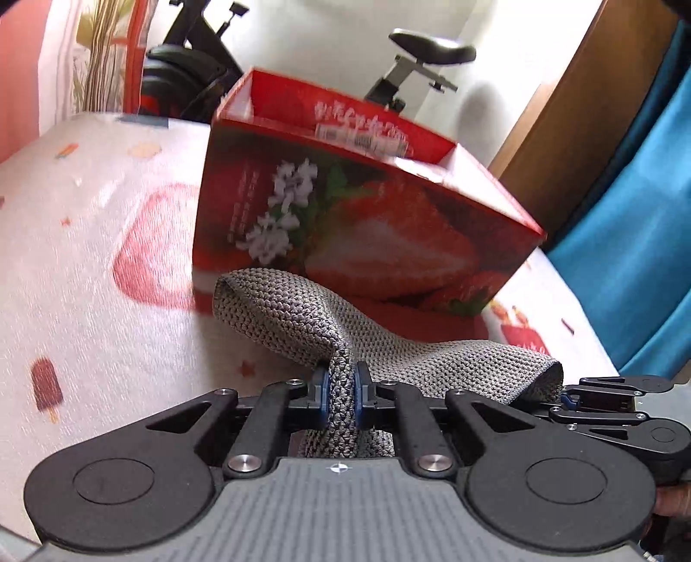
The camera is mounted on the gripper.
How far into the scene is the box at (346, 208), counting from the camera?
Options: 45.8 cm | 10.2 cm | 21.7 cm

21.7 cm

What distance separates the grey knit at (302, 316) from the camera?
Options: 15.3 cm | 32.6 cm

15.3 cm

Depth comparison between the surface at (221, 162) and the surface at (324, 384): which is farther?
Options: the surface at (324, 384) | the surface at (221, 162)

the surface at (221, 162)

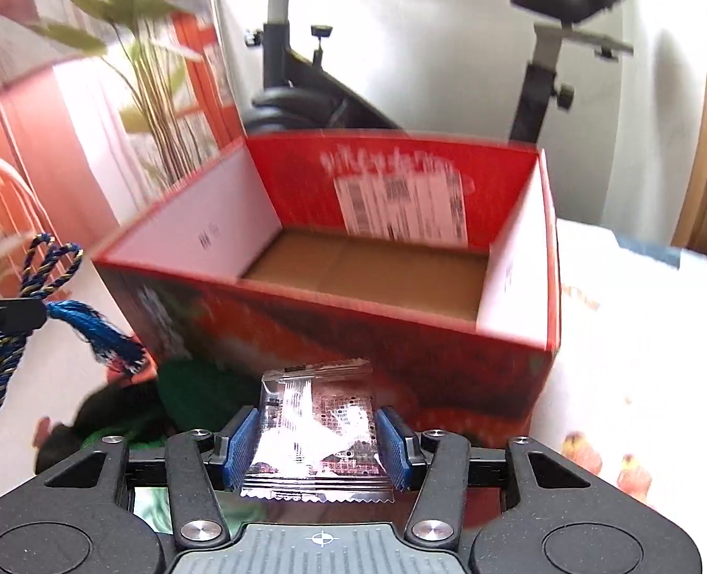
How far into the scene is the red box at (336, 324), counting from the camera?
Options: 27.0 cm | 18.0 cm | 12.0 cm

18.0 cm

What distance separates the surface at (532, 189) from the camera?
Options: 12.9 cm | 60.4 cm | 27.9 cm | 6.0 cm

27.9 cm

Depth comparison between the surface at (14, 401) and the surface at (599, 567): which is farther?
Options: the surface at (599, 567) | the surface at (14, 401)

the surface at (14, 401)

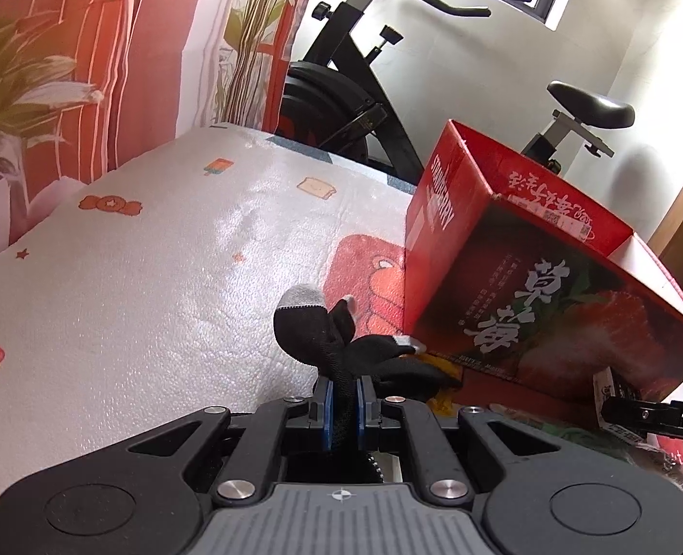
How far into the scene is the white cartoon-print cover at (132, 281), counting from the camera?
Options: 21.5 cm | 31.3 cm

21.5 cm

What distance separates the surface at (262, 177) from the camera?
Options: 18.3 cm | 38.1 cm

38.1 cm

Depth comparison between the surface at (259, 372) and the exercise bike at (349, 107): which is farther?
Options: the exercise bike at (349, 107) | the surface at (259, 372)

the exercise bike at (349, 107)

